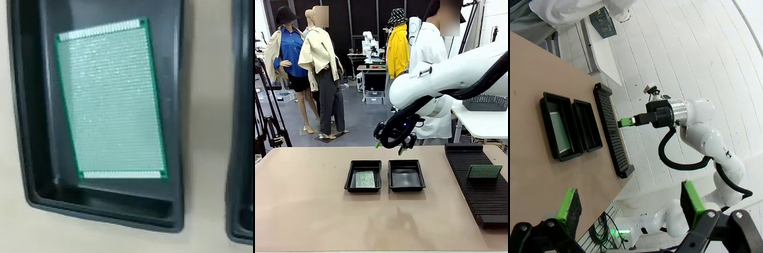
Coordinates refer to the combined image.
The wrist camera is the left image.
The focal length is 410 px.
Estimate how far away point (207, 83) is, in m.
0.28
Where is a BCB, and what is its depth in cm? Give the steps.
Position in the image: (111, 97)
Edges: (100, 25), (121, 178)
Apparent size = √((121 - 100)² + (178 - 25)²) = 154 px
Physical size ≈ 12.1 cm
Distance from the camera = focal length × physical size / apparent size = 410 × 12.1 / 154 = 32.2 cm
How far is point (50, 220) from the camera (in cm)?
36.9
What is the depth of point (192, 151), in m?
0.30
